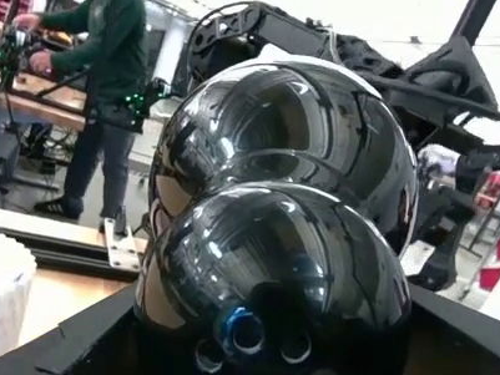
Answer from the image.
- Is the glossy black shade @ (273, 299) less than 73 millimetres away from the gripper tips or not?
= yep
